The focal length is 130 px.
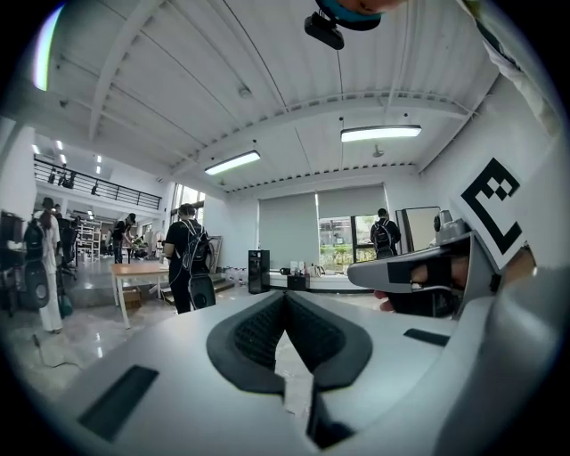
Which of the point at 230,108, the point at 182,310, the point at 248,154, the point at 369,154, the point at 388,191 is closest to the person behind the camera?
the point at 182,310

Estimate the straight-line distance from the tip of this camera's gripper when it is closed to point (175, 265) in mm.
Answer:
1657

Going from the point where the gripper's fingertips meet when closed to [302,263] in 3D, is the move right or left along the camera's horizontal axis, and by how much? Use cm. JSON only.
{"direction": "right", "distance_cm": 39.1}

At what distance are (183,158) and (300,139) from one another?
2488 millimetres

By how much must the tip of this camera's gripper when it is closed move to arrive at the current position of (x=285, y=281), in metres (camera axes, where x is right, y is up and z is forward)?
(-0.022, -1.433, 3.360)

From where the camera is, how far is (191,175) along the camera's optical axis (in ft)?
10.03

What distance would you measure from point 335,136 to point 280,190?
217.5 centimetres

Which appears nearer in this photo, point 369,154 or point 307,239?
point 369,154

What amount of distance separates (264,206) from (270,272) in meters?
2.01

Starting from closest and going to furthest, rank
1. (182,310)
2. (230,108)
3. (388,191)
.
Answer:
(182,310) → (230,108) → (388,191)

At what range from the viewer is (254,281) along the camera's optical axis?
3171 mm

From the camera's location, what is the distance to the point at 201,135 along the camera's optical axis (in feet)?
6.02

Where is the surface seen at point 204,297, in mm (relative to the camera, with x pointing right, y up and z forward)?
(-927, -801, 1295)

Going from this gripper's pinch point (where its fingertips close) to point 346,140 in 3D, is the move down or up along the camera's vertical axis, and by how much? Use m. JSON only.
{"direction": "up", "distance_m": 1.356}

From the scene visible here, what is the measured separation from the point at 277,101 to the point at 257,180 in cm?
244.4

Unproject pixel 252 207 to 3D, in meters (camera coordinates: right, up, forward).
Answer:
(-1.049, 0.591, 4.129)

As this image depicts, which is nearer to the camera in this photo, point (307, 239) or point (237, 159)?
point (237, 159)

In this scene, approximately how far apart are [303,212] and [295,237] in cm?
73.3

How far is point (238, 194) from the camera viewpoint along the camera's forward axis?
4334 mm

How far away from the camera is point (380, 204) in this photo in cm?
307.3

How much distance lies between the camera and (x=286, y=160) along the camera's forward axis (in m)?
2.83

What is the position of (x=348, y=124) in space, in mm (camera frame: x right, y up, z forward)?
(997, 1634, 1724)

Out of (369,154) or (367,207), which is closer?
(369,154)

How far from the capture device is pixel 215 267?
4132 mm

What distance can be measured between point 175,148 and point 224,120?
1.28 m

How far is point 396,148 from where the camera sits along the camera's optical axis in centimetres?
209.5

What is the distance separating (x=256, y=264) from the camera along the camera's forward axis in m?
3.21
